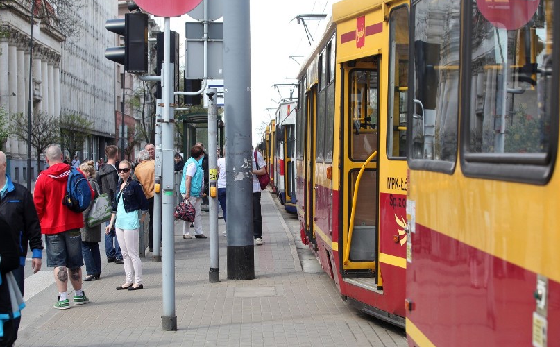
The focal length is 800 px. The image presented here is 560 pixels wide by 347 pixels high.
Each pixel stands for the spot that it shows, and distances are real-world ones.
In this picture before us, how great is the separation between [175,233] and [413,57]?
12664 millimetres

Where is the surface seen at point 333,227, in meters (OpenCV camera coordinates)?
(0.54, 0.55, 8.05)

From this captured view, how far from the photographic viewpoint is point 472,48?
3.49m

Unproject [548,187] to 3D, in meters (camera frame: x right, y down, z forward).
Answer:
(0.81, 0.04, 2.40)

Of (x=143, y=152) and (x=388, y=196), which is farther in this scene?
(x=143, y=152)

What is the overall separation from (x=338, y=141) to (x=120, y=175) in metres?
3.69

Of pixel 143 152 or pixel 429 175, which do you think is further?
pixel 143 152

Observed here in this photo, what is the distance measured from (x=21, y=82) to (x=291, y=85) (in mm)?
23110

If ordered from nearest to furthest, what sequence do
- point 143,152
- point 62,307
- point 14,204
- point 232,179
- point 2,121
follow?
point 14,204
point 62,307
point 232,179
point 143,152
point 2,121

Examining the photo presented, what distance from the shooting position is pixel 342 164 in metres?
7.68

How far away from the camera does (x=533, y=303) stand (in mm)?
2534

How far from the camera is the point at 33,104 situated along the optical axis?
203 feet

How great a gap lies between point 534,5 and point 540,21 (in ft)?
0.58

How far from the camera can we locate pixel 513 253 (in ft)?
8.99

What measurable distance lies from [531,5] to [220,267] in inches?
369

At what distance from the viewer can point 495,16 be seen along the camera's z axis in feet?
10.7

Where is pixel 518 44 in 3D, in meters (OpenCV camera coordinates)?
(0.88, -0.48, 2.97)

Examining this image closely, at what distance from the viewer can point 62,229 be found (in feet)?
27.3

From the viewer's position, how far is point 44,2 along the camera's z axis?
32748mm

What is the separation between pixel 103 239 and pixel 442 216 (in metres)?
14.1

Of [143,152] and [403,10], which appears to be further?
[143,152]

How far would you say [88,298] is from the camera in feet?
30.9

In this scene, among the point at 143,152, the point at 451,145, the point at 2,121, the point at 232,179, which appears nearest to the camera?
the point at 451,145
